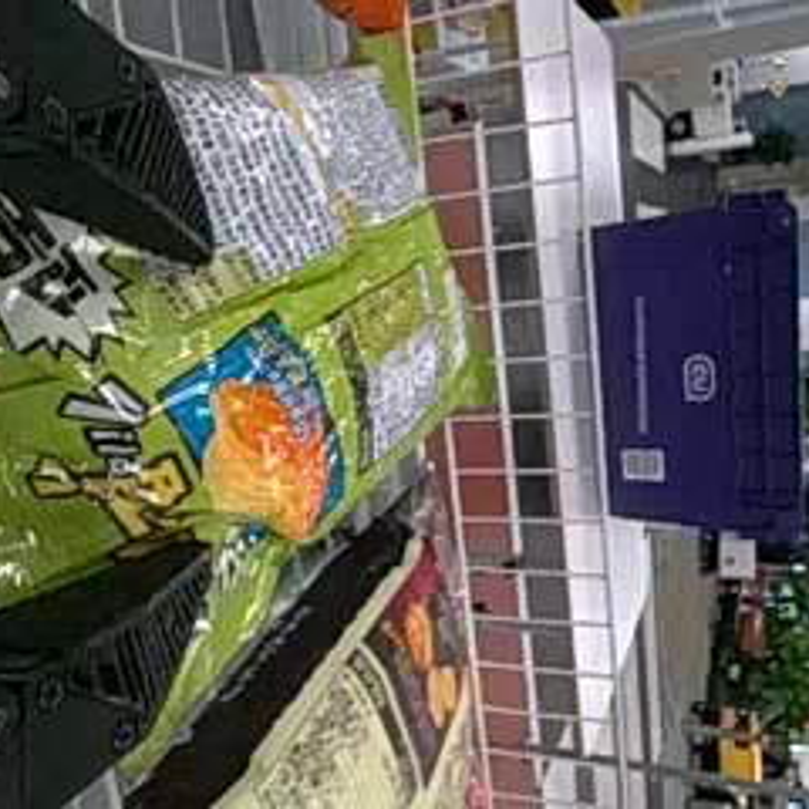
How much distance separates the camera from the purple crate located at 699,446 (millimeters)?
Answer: 1169
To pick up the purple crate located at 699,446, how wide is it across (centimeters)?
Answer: 29.9
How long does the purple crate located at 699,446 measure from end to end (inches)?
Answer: 19.7
